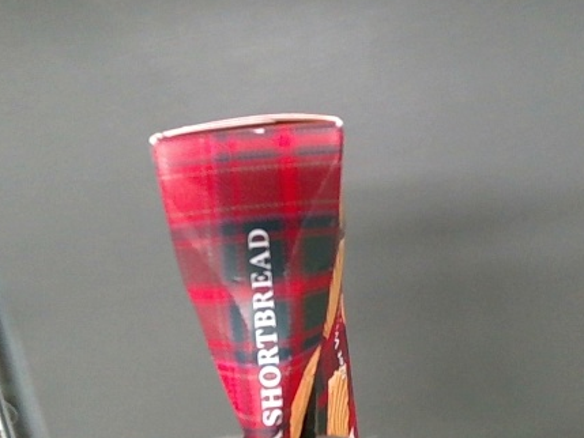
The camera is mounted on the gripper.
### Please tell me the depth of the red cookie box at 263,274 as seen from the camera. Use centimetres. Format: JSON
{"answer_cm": 11}

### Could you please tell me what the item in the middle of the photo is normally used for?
It is normally used to hold and protect shortbread biscuits.

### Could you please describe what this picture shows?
A red tartan shortbread package is held up against a plain grey background.

